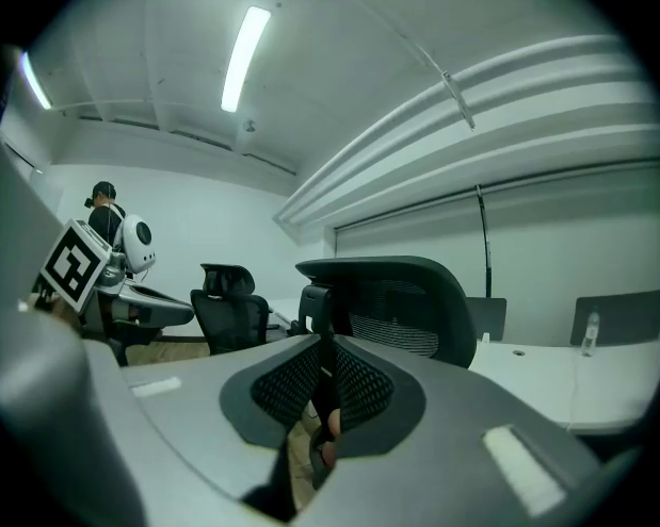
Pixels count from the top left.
**Question:** From where this photo was taken, how far away is point (216,234) (cm)?
**Answer:** 195 cm.

**Question:** depth from camera for point (235,248)
Answer in cm.
**Answer:** 209 cm.

**Question:** If I'm looking through this camera, how far away is point (306,138) (cm)?
**Answer:** 213 cm.

**Question:** Between point (202,162) and point (414,212), what's closest to the camera?
**Answer:** Point (414,212).

**Question:** I wonder if point (438,243) is further away from the camera than point (371,200).
**Answer:** No.

